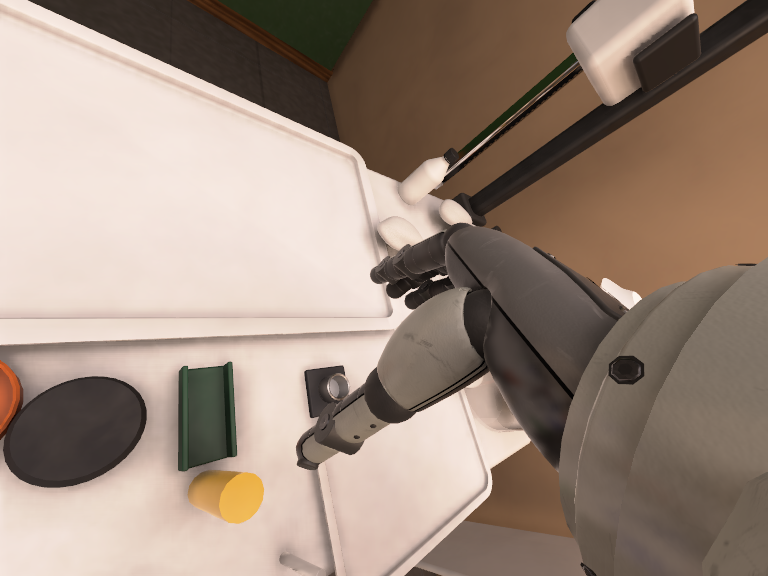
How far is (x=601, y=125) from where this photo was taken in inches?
27.46

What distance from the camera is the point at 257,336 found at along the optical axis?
44.5cm

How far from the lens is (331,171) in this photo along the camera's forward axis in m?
0.690

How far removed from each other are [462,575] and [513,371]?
43.89 inches

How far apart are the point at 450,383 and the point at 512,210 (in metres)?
1.226

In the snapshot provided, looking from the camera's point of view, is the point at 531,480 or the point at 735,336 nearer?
the point at 735,336

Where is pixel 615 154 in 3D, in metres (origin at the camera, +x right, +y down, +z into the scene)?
(0.710, -0.410, 0.929)

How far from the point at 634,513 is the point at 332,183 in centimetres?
70.8

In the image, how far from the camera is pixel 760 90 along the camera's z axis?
72.3 cm

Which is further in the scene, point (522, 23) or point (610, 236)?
point (522, 23)

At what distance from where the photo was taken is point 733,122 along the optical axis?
75.2 centimetres

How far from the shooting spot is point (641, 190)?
2.878 feet

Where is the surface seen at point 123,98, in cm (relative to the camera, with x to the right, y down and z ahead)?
(-38.6, -28.1, 44.8)

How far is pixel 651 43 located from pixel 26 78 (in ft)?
3.123

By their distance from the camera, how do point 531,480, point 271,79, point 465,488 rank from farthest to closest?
1. point 271,79
2. point 531,480
3. point 465,488

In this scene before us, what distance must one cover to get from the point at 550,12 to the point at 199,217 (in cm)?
141.5

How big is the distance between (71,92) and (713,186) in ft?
4.299

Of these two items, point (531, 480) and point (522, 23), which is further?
point (522, 23)

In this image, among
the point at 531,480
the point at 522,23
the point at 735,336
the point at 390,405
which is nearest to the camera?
the point at 735,336

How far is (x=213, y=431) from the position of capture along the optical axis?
362mm

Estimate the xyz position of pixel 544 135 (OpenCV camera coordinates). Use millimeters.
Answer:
(578, -549, 1090)

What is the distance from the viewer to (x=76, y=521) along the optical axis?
276 mm

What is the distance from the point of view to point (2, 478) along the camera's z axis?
0.852 ft
